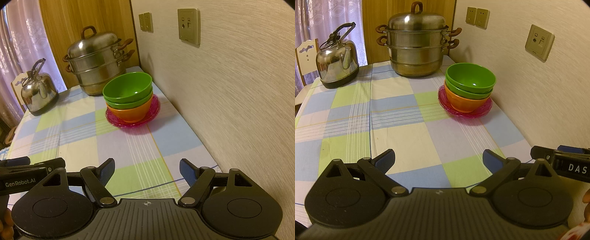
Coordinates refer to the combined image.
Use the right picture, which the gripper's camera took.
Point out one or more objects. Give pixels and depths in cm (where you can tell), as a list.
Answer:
- pink glass plate (481, 112)
- steel kettle (337, 59): 44.0 cm
- steel steamer pot (416, 48): 48.8 cm
- orange bowl (466, 102): 37.4 cm
- wall (535, 83): 33.6 cm

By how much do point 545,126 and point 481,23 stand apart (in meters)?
0.481

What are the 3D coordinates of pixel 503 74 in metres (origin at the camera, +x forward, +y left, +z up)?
(0.456, -0.241, 0.153)

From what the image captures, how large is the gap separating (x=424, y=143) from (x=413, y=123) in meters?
0.081

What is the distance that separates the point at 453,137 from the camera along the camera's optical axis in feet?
1.272

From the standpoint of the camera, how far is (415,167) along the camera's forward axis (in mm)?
316

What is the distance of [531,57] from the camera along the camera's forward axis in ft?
1.051

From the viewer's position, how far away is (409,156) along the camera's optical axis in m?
0.335

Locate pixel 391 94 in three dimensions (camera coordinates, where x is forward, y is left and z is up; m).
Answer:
(0.509, 0.185, 0.087)

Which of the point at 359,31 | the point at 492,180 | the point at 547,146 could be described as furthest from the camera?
the point at 359,31

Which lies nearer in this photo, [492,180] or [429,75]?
[492,180]

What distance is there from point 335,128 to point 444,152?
36.0 centimetres

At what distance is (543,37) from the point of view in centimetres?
25.2

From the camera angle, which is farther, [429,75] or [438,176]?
[429,75]

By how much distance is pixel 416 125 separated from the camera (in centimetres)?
40.9

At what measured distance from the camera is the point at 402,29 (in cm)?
44.0

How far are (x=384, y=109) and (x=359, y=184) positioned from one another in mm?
420

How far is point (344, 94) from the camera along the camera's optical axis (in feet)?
1.588
